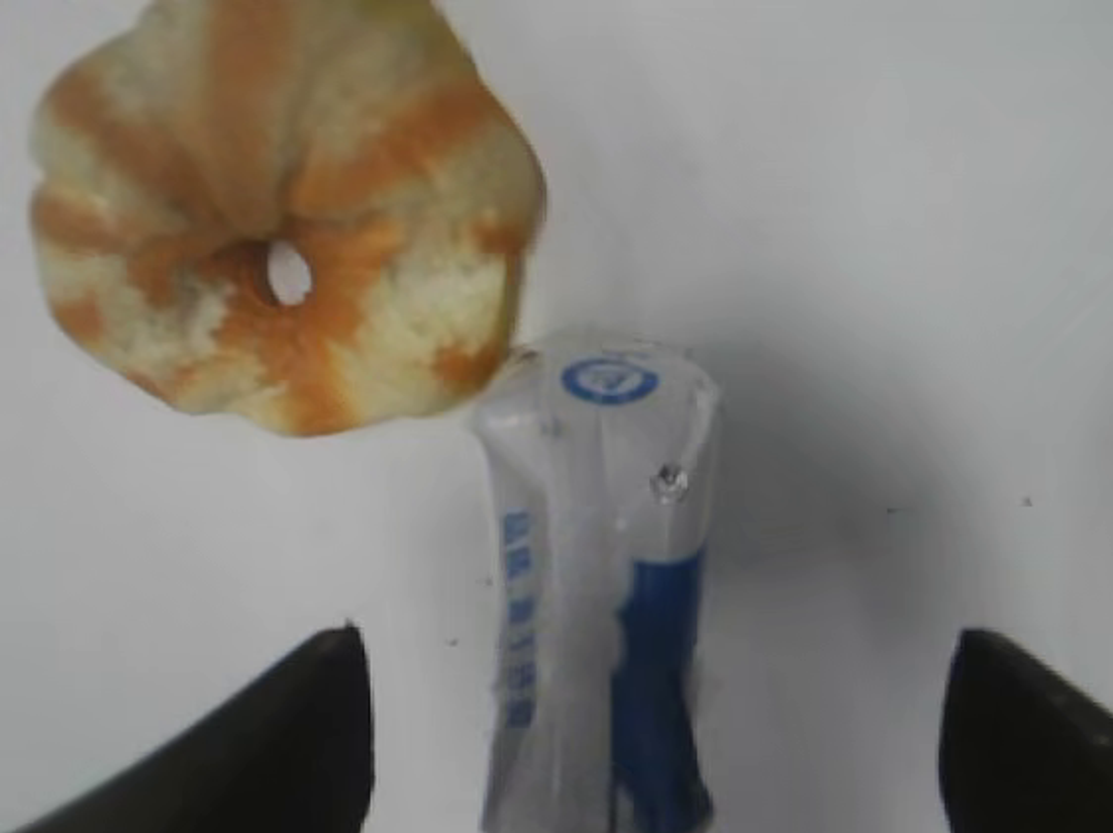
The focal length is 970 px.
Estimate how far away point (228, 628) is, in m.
0.24
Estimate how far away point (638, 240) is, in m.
0.23
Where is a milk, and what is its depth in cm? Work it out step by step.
Pixel: (605, 634)
Edges: (500, 633), (698, 633)
Span in the image = 698 - 500 = 198 px
Real span ≈ 2.8 cm
Depth = focal length · real span / span in the image = 970 · 2.8 / 198 = 13.7 cm
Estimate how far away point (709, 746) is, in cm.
24.7
